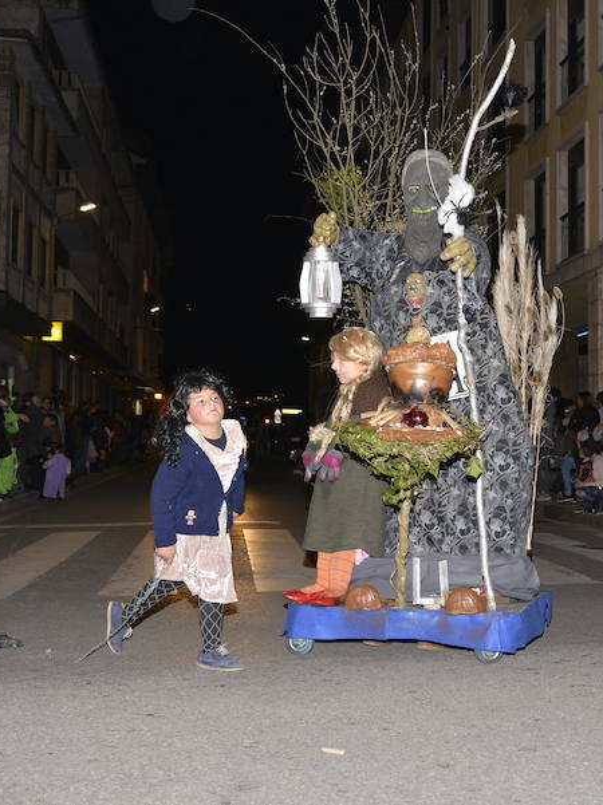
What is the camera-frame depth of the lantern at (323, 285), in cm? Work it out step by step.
Edges: (322, 244), (322, 318)
Real size parallel to the image plane ≈ 40.5 cm
Size in the image = 318 - 244 = 74 px
Focal length ≈ 1060 px
Distance from the camera = focal length × real size / size in the image = 1060 × 40.5 / 74 = 580.1 cm
